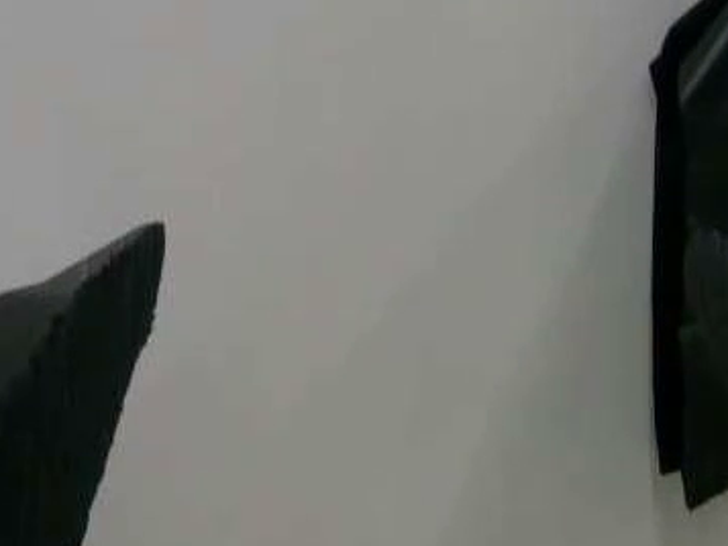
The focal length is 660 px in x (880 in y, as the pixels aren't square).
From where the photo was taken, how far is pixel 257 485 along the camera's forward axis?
1.982ft

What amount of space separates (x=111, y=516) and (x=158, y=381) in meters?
0.12

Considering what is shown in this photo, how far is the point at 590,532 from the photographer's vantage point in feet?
1.95

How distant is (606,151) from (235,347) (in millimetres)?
331

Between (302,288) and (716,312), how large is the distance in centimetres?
45.9

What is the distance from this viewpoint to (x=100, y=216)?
557mm

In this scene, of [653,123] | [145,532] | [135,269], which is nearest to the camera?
[135,269]

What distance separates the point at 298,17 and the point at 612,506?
1.364ft

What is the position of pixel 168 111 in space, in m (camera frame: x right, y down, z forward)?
(-0.158, -0.098, 0.533)

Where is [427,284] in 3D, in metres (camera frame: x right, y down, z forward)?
(0.054, 0.007, 0.552)

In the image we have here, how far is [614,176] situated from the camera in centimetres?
52.4

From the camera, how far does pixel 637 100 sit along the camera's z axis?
0.51 m

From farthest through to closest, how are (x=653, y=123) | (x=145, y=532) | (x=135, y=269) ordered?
(x=145, y=532)
(x=653, y=123)
(x=135, y=269)

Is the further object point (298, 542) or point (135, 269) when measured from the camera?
point (298, 542)

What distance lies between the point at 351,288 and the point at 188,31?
20.3 centimetres

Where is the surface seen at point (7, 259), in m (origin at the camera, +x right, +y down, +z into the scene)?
(-0.308, -0.008, 0.570)

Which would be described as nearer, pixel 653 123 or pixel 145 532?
pixel 653 123

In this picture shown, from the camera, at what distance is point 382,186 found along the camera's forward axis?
1.760 feet

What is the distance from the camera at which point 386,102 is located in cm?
52.2

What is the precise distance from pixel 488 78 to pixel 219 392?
0.30 meters

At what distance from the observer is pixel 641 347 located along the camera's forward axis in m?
0.55

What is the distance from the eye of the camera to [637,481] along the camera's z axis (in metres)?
0.58
